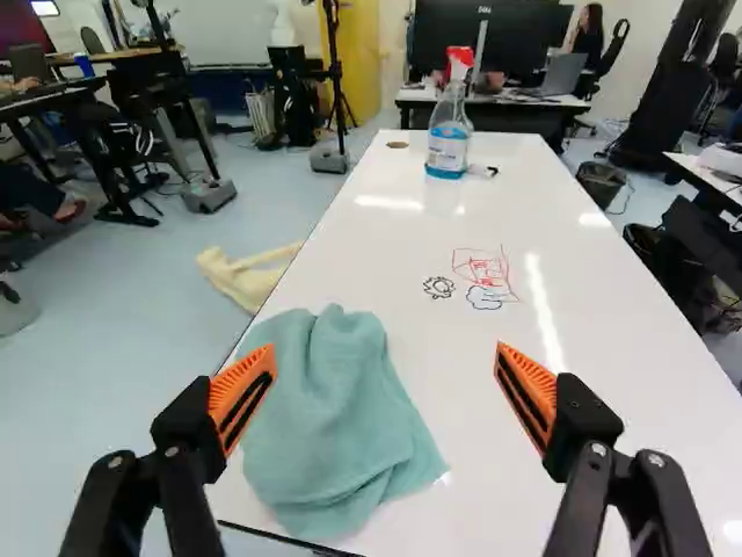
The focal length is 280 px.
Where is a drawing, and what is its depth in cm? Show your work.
Position in the image: (438, 287)
Opposite edges: (424, 287), (455, 287)
Span in pixels = 455 - 424 = 31 px
Physical span ~ 4.7 cm
Depth = focal length * physical span / span in pixels = 280 * 4.7 / 31 = 42.5 cm
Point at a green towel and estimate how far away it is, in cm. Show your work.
Position in the image: (339, 443)
Opposite edges: (275, 317), (367, 517)
Span in pixels = sqrt((367 - 275)**2 + (517 - 317)**2) = 220 px
Physical span ~ 20.6 cm
Depth = focal length * physical span / span in pixels = 280 * 20.6 / 220 = 26.2 cm
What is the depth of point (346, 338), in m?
0.29
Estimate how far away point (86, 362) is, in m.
1.19
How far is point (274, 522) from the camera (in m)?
0.22
